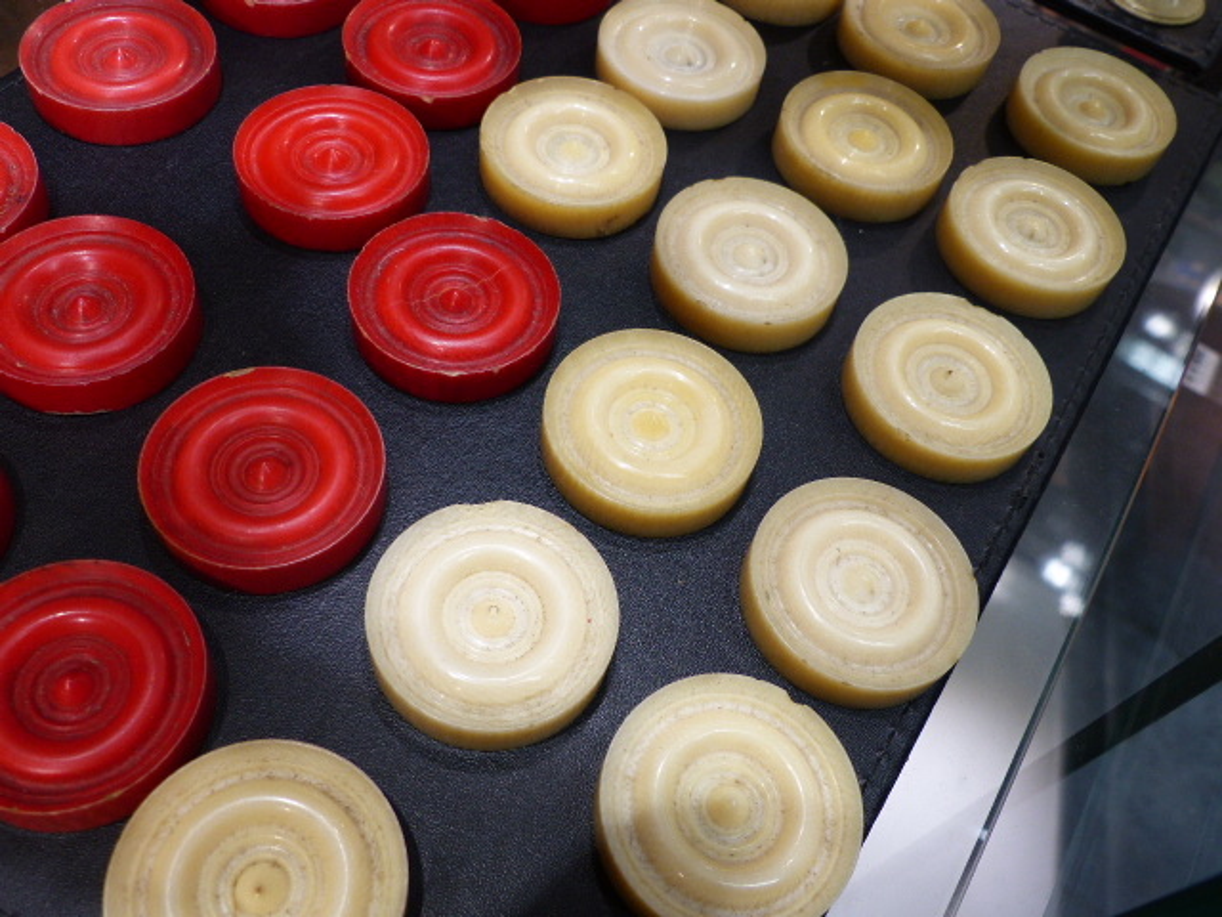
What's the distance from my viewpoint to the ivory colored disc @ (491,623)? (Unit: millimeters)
Approx. 211 mm.

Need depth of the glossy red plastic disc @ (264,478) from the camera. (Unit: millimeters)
Approx. 218 mm.

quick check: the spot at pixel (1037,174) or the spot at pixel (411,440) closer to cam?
The spot at pixel (411,440).

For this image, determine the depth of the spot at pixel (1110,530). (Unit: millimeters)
Approx. 244 mm.

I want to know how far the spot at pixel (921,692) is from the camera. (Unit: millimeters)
Approx. 219 mm.

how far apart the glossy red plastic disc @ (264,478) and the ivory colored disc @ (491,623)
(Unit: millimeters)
Approx. 36 mm.

